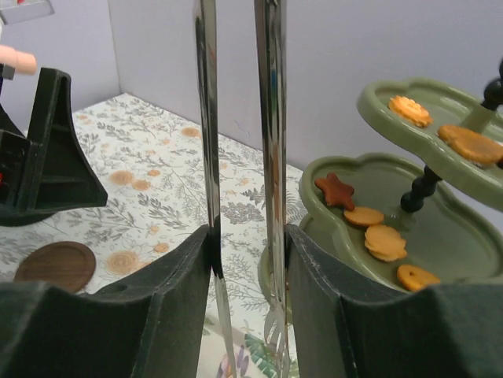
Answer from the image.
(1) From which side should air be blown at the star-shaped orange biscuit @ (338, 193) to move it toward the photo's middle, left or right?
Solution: right
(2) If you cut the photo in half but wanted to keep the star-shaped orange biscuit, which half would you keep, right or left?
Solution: right
